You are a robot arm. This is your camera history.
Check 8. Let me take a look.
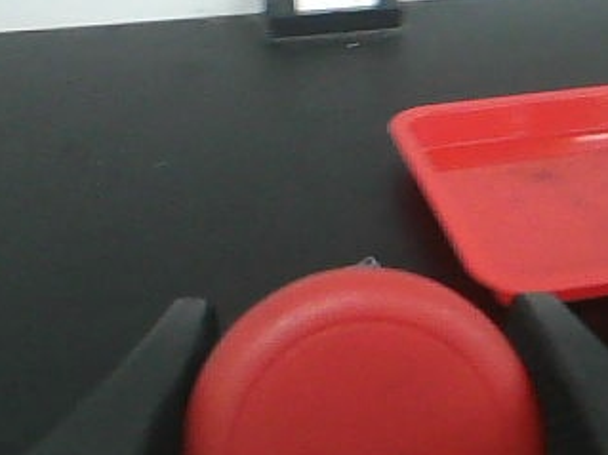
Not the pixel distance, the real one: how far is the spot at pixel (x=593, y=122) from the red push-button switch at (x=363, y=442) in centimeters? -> 71.6
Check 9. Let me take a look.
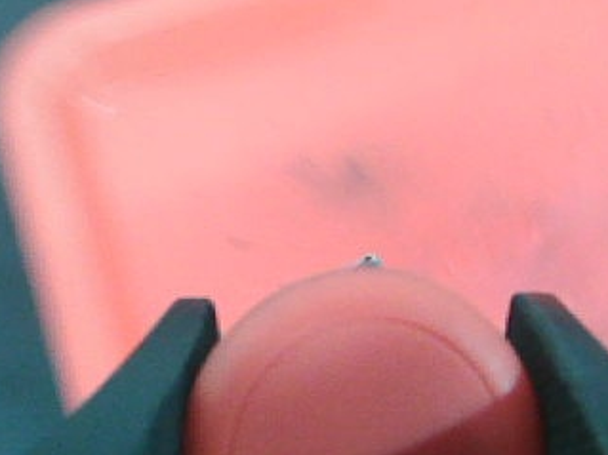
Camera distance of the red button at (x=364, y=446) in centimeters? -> 9.0
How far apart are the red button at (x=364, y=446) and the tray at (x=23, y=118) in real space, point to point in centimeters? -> 26.3
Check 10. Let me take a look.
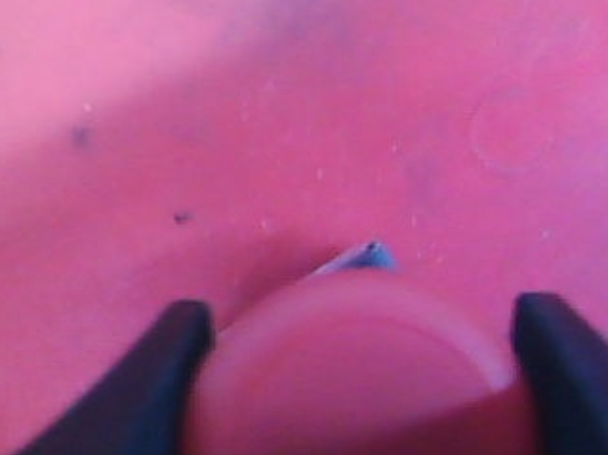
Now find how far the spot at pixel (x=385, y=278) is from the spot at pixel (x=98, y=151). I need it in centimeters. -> 10.2
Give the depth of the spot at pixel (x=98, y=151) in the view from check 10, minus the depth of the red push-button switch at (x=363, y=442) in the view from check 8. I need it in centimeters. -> 9.1
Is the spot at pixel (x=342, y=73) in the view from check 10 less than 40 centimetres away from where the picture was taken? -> yes
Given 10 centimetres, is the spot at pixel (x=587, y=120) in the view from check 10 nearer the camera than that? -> no
